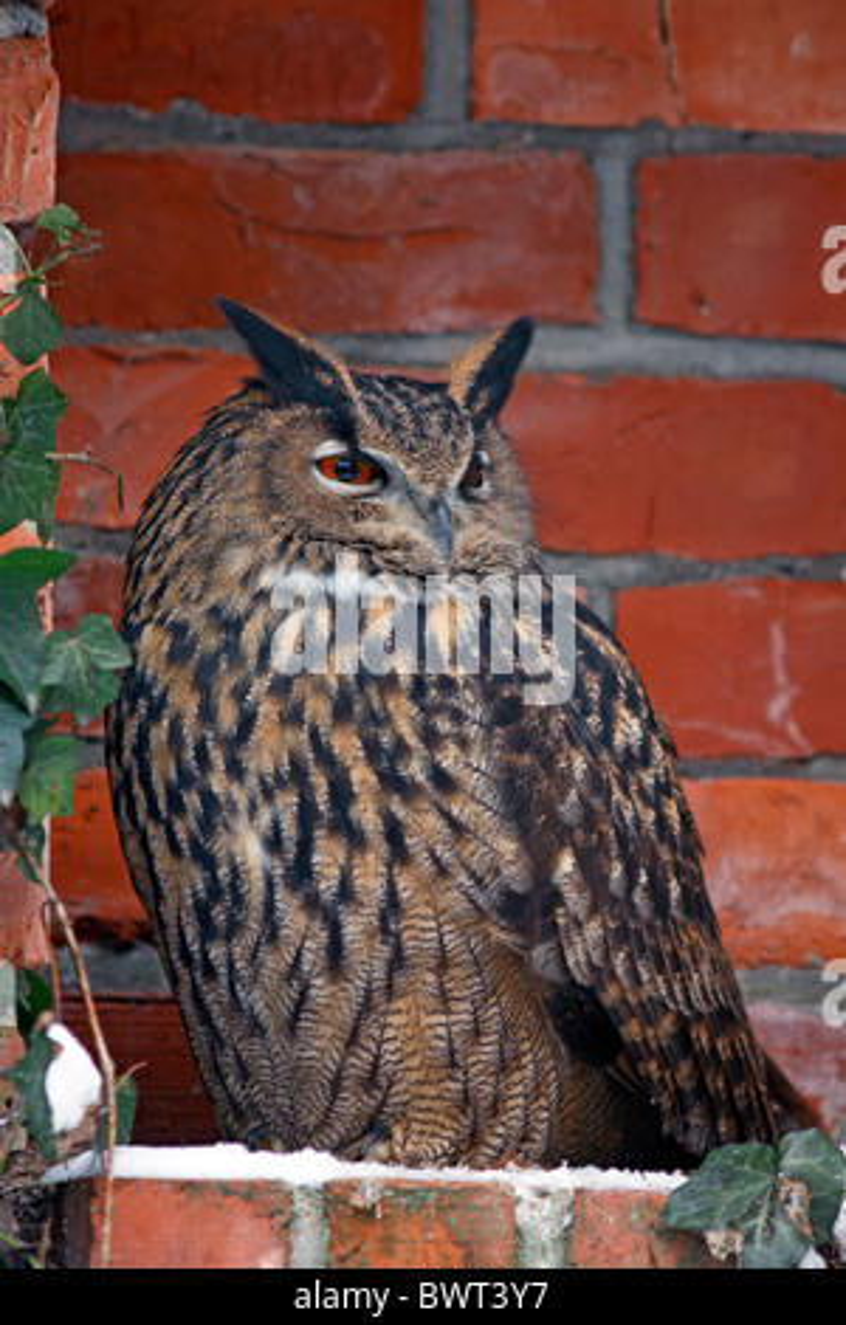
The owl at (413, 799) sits 136 cm from the camera.
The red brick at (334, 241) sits 166 cm from the camera.
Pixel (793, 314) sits 167 cm from the camera.
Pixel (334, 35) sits 164 cm from the camera.
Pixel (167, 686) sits 141 cm from the camera.
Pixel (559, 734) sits 140 cm from the camera.
